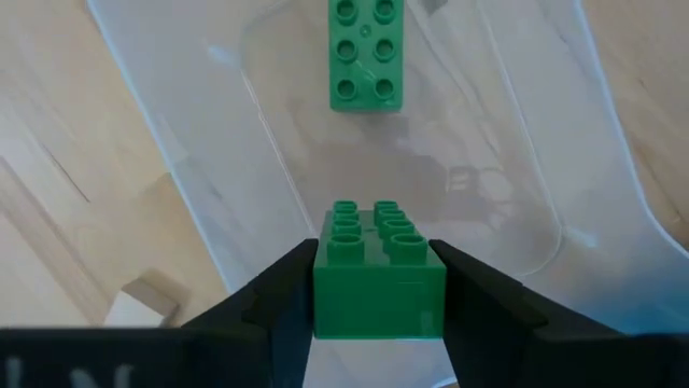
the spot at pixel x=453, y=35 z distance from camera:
167 mm
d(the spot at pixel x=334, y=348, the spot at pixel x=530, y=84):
174 mm
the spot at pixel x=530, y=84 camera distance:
167 mm
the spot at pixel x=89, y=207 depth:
201 mm
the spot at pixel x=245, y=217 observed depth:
193 mm
